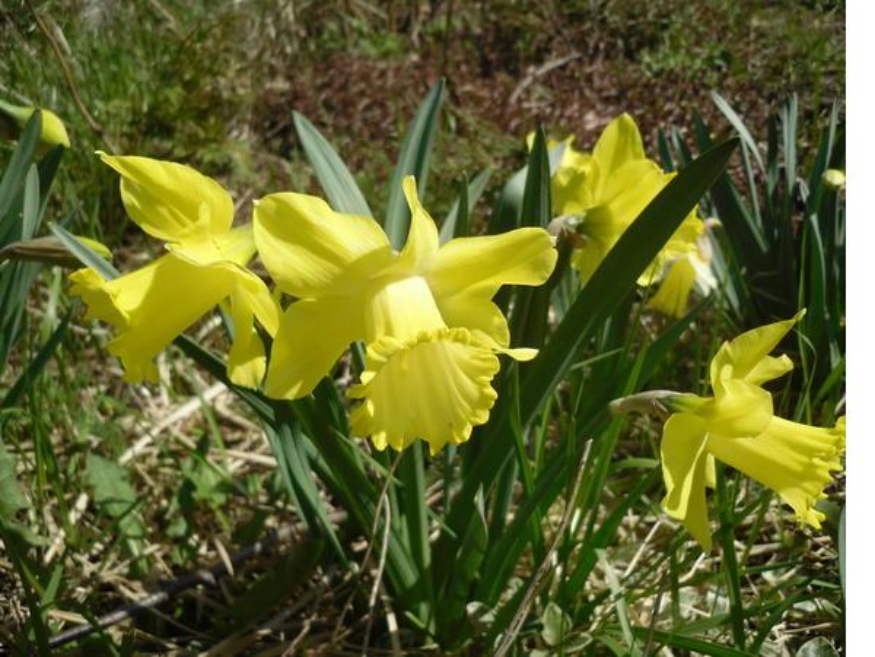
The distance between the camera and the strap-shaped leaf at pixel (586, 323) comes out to 40.8 cm.
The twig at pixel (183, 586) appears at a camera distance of 47.8 cm.
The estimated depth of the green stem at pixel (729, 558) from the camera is 39.2 cm.
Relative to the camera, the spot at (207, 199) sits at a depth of 36.3 cm.
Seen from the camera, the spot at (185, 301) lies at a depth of 36.6 cm.
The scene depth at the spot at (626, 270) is 39.3 cm.
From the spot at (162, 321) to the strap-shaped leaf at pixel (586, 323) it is 13.2 cm.
